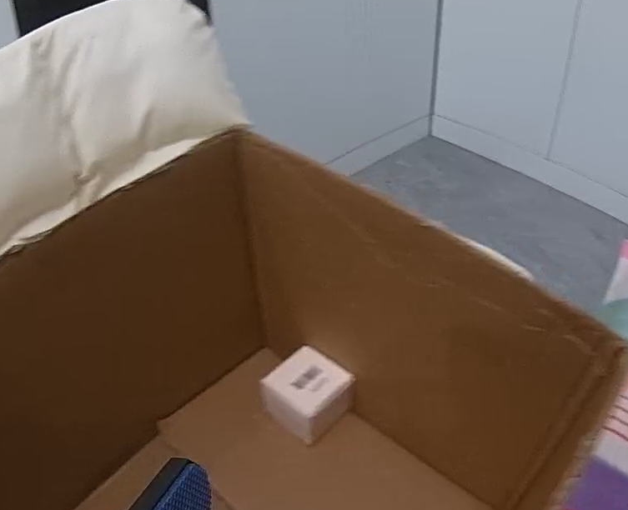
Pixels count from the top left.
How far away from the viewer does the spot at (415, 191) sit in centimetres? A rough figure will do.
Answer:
Around 139 cm.
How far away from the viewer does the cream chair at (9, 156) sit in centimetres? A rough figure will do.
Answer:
Around 40 cm.
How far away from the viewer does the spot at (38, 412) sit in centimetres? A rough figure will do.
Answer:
Around 29 cm.
